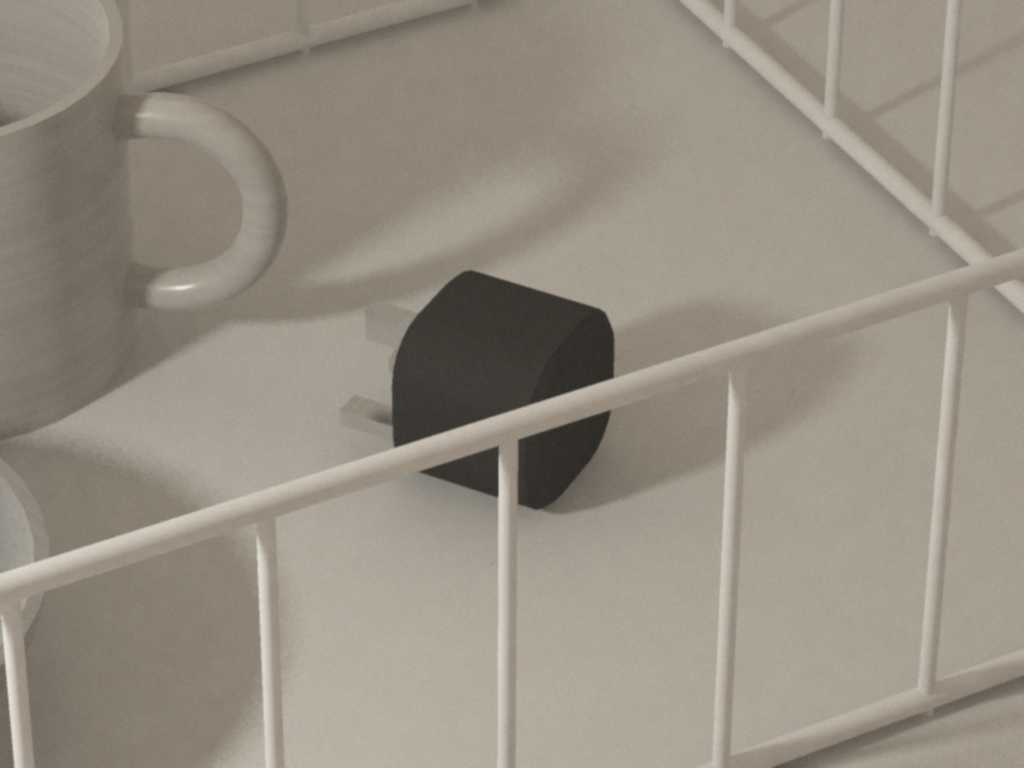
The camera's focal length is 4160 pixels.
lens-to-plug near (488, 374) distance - 0.870 m
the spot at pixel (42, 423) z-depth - 0.913 m
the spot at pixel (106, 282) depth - 0.911 m
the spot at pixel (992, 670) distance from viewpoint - 0.840 m
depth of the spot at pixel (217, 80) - 1.029 m
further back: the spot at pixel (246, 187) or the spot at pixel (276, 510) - the spot at pixel (246, 187)
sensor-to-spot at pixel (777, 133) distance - 1.011 m
